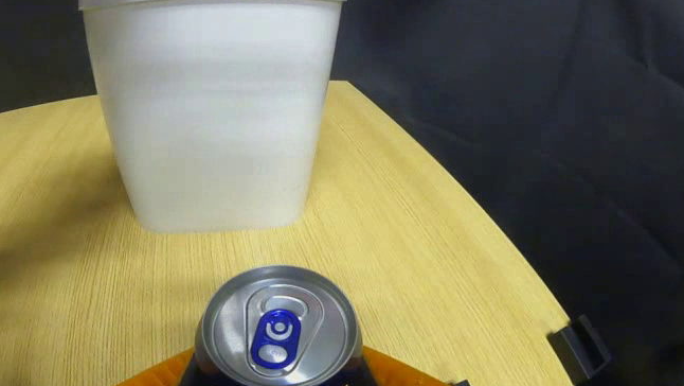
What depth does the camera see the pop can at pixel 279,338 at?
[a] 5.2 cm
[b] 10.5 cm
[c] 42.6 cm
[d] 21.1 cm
[b] 10.5 cm
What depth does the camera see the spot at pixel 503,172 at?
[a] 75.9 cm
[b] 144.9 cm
[a] 75.9 cm
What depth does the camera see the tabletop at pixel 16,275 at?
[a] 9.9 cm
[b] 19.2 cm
[b] 19.2 cm
